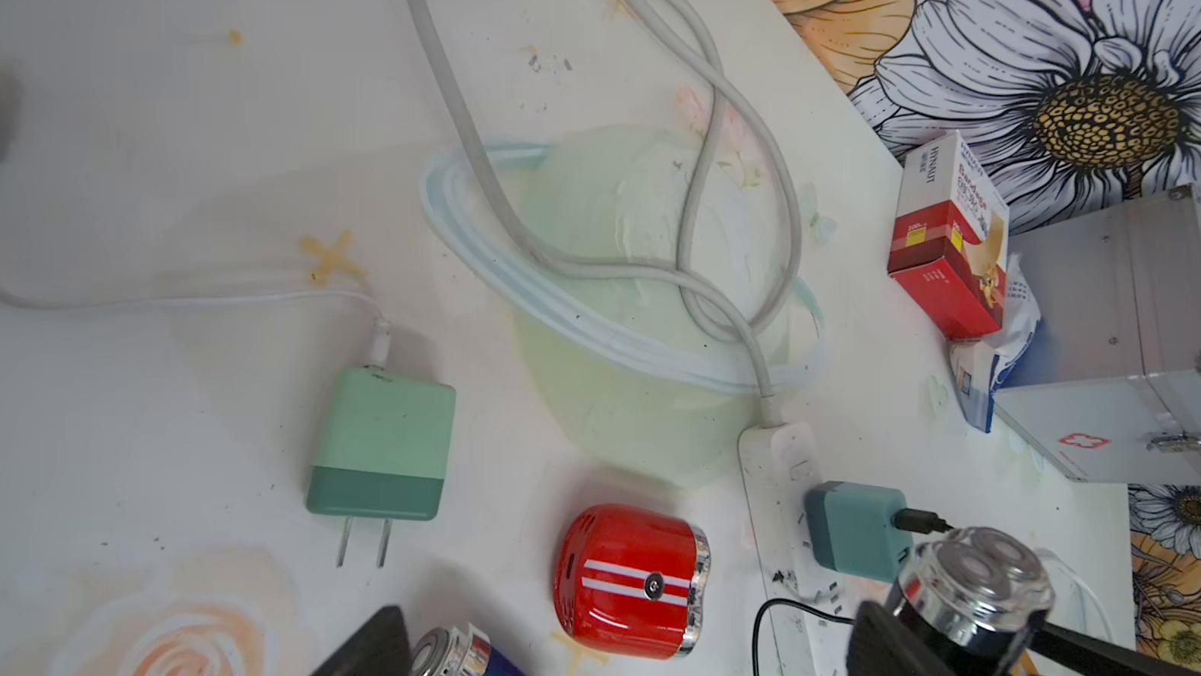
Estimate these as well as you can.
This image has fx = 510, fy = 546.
Could you tell me whether the red shaver at (632, 585) would fit into a gap 2.7 centimeters wide?
A. Yes
B. No
-> B.
In three-dimensional space, how far apart are the white power strip at (782, 457) and the red shaver at (632, 585)?
A. 110 centimeters
B. 25 centimeters
C. 52 centimeters
D. 12 centimeters
-> D.
Between the red shaver at (632, 585) and the white power strip at (782, 457), which is nearer the lens?
A. the white power strip
B. the red shaver
-> B.
